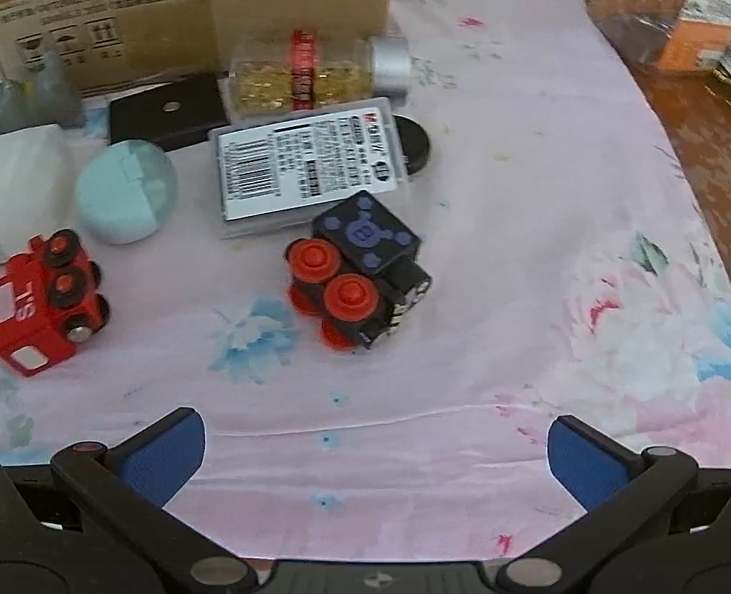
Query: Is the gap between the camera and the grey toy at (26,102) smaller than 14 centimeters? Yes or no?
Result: no
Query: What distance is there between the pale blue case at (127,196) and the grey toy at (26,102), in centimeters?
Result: The distance from the pale blue case at (127,196) to the grey toy at (26,102) is 10.7 centimeters.
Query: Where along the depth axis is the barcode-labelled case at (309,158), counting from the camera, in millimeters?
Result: The z-distance from the camera to the barcode-labelled case at (309,158) is 236 millimeters.
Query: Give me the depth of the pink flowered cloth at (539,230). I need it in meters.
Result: The z-distance from the camera to the pink flowered cloth at (539,230) is 0.249 meters.
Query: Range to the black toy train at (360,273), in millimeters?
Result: The black toy train at (360,273) has a depth from the camera of 204 millimeters.
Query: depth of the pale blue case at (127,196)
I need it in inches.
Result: The z-distance from the camera to the pale blue case at (127,196) is 8.7 inches.
